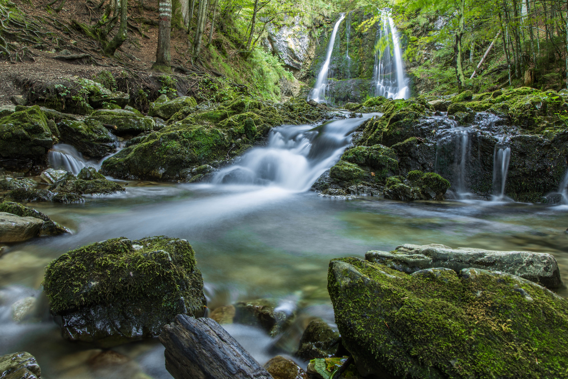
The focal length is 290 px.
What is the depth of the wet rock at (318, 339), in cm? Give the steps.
Endpoints: (299, 341), (340, 341)
Actual size ≈ 28.9 cm
Size in pixels = 340 - 299 = 41 px
Distance = focal length · actual size / size in pixels = 290 · 28.9 / 41 = 204.4 cm
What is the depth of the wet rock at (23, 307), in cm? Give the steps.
Endpoints: (12, 317), (35, 298)
Actual size ≈ 25.1 cm
Size in pixels = √((35 - 12)² + (317 - 298)²) = 30 px
Distance = focal length · actual size / size in pixels = 290 · 25.1 / 30 = 242.6 cm
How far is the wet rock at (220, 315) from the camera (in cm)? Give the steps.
Endpoints: (209, 315), (235, 314)
Actual size ≈ 22.1 cm
Size in pixels = √((235 - 209)² + (315 - 314)²) = 26 px
Distance = focal length · actual size / size in pixels = 290 · 22.1 / 26 = 246.5 cm
